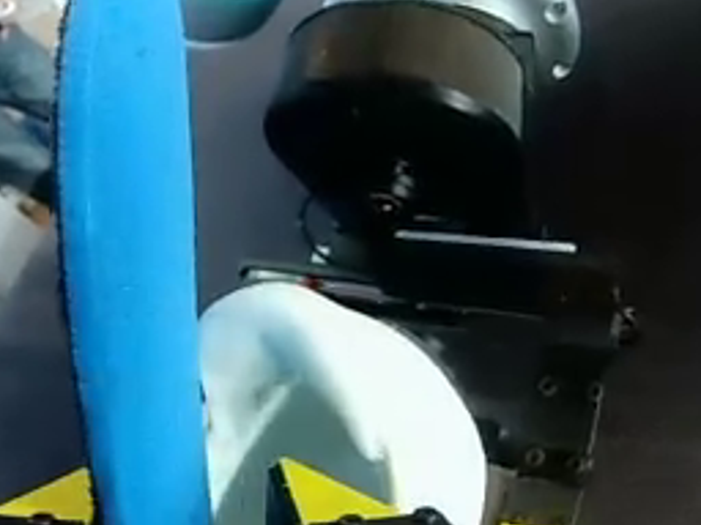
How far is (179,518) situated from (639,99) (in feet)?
0.884

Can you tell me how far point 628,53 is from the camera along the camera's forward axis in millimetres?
271

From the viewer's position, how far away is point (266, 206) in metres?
0.322

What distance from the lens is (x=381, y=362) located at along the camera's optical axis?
11.9cm

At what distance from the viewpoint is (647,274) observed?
208 millimetres

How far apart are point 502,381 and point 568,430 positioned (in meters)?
0.025

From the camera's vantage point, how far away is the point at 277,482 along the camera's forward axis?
107 millimetres

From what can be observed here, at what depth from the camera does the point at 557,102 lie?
0.274 meters

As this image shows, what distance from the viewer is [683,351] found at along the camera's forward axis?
186 millimetres

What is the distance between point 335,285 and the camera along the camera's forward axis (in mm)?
199

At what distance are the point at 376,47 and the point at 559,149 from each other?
16.5cm

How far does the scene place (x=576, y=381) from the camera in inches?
6.07

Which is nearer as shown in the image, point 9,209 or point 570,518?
point 570,518

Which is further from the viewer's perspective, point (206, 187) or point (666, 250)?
point (206, 187)

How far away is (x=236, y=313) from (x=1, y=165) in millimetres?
1264

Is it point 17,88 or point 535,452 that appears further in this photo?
point 17,88

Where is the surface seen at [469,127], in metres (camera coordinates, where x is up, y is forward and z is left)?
(0.030, 0.126, -0.028)

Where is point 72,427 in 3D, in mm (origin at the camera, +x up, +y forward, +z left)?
(-95, 284, 150)

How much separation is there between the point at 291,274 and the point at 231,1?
164 mm

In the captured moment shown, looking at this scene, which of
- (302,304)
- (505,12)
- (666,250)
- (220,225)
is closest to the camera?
(302,304)

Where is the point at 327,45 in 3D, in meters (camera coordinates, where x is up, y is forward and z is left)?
(0.051, 0.129, 0.004)

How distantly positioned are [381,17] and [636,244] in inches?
5.96

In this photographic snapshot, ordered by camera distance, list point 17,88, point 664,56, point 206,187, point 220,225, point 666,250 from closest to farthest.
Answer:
1. point 666,250
2. point 664,56
3. point 220,225
4. point 206,187
5. point 17,88
